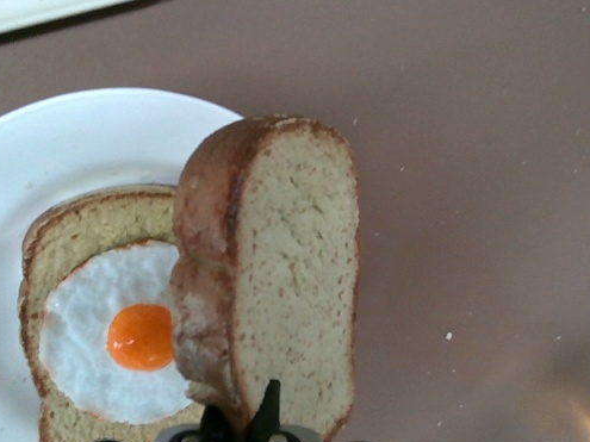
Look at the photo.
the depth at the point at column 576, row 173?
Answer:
39.8 centimetres
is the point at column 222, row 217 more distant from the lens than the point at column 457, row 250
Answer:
no
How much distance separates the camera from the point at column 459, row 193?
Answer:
34.5 centimetres
